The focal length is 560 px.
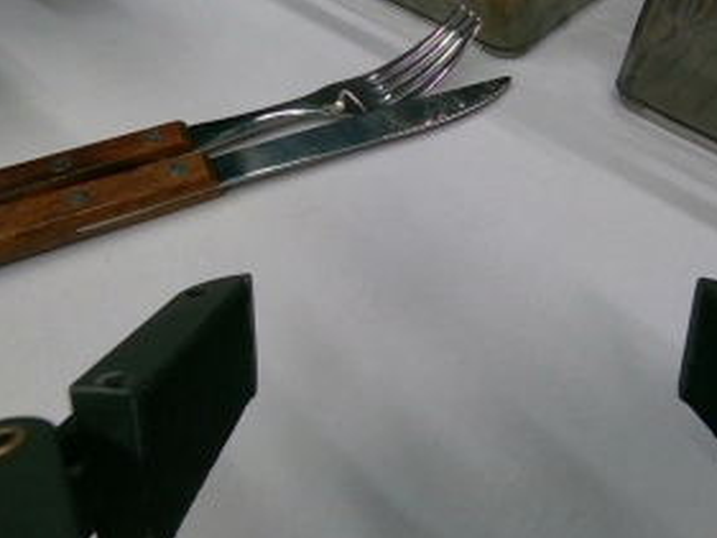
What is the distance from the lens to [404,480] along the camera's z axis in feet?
0.387

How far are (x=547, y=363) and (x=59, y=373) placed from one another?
0.387ft

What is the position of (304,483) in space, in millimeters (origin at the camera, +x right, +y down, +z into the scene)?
(-11, 46, 120)

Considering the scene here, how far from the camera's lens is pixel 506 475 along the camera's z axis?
11.6cm

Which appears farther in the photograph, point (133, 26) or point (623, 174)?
point (133, 26)

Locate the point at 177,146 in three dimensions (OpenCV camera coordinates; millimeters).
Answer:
(-55, -37, 174)

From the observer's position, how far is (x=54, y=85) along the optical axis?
0.213 m

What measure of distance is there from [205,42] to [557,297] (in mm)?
170

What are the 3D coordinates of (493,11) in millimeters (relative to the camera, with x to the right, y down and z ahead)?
(49, -93, 194)

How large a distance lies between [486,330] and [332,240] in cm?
5.0

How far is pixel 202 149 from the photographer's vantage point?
0.578 ft

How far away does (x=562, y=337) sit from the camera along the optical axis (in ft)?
0.441

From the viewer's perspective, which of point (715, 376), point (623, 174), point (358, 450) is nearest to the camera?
point (715, 376)

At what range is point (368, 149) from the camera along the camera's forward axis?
18.0 centimetres

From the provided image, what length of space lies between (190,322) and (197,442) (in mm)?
15

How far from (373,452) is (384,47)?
0.156 meters

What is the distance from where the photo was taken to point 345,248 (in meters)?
0.157

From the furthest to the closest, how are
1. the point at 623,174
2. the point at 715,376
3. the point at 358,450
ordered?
the point at 623,174 > the point at 358,450 > the point at 715,376

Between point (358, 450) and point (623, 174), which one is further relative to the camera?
point (623, 174)

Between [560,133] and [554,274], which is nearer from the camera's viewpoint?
[554,274]

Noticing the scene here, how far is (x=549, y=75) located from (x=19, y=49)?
0.675 ft

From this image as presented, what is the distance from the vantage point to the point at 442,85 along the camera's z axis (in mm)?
197

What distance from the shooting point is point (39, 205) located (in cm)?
16.0
